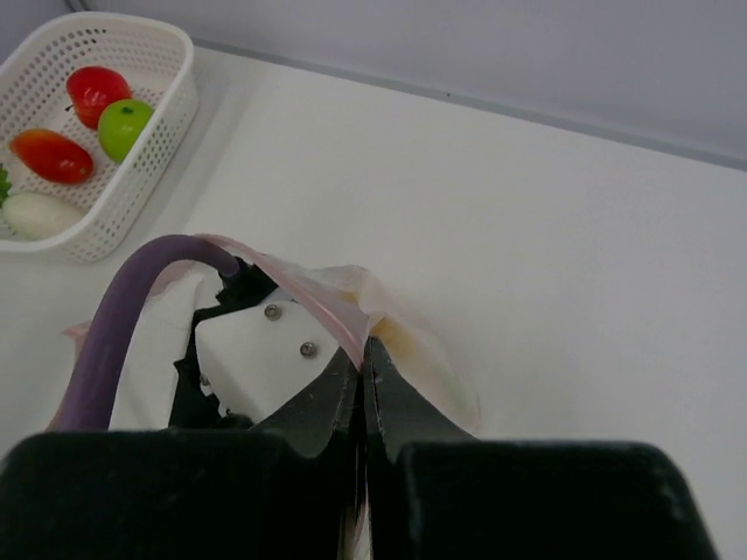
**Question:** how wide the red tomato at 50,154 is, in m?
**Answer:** 0.057 meters

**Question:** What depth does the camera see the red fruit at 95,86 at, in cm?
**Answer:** 56.9 centimeters

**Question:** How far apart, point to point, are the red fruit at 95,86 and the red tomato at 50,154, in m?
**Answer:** 0.101 meters

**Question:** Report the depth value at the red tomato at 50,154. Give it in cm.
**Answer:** 56.1 centimeters

